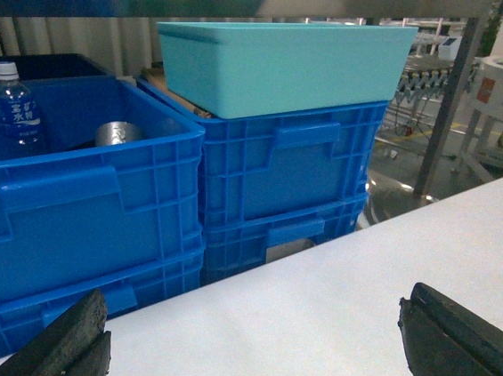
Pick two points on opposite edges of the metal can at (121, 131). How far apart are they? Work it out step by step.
True size ≈ 6.8 cm
Edge pixels: (96, 135), (141, 129)
Size in pixels = sqrt((141 - 96)^2 + (135 - 129)^2) = 45 px
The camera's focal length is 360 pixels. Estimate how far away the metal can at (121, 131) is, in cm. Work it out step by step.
Depth = focal length * true size / size in pixels = 360 * 6.8 / 45 = 54.4 cm
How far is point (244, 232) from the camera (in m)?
0.536
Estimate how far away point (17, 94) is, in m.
0.564
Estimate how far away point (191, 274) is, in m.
0.481
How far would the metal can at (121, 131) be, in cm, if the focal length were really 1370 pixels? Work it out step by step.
Depth = focal length * true size / size in pixels = 1370 * 6.8 / 45 = 207.0 cm
